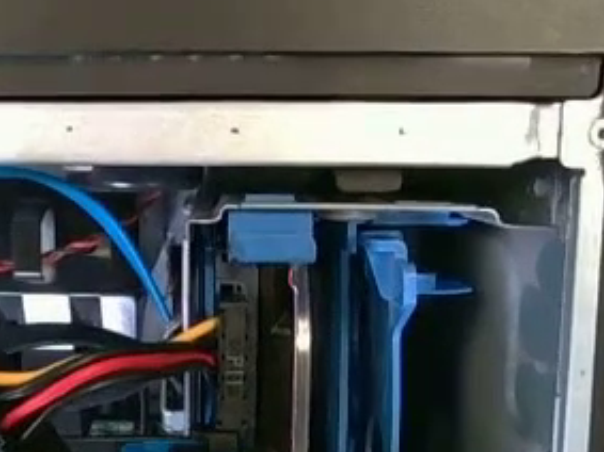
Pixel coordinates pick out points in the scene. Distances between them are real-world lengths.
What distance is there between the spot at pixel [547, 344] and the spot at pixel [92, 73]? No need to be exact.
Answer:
10 cm.
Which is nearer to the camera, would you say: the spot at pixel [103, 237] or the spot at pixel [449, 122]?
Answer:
The spot at pixel [449, 122].
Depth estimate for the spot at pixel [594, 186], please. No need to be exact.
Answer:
15 cm.
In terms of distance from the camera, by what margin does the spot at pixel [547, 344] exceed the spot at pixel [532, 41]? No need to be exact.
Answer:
3 cm.
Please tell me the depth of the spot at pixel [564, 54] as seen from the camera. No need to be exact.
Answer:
15 cm.
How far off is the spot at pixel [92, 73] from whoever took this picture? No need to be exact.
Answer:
14 cm.
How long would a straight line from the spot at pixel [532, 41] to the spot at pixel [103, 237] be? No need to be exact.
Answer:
11 cm.
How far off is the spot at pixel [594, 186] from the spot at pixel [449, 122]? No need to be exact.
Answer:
3 cm.
